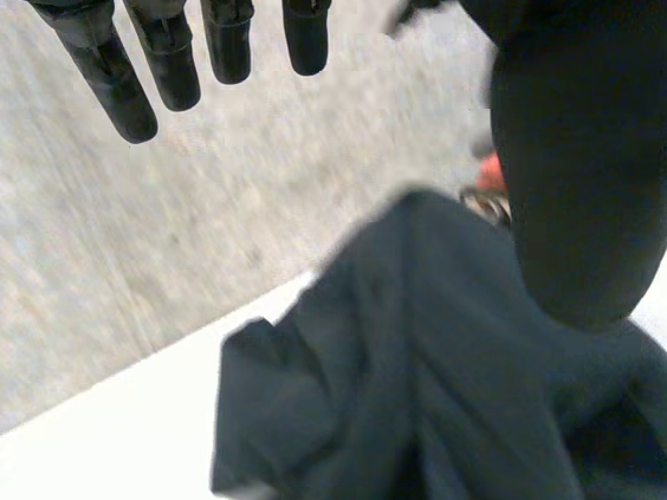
**Question:** Tell me the distance from the camera to point x=14, y=443.
**Answer:** around 56.9 cm

**Question:** What's the camera's distance to point x=349, y=124?
**Answer:** around 88.9 cm

**Question:** If you measured straight from point x=282, y=170 to point x=349, y=124 with a ruler, what would you get?
**Answer:** around 17.6 cm

**Question:** how far behind point x=282, y=170, depth-wise, is point x=397, y=73?
**Answer:** around 14.1 cm

**Question:** Farther one, point x=25, y=253 or point x=305, y=242?
**Answer:** point x=305, y=242

**Question:** i need the depth for point x=147, y=219
**Answer:** around 68.6 cm

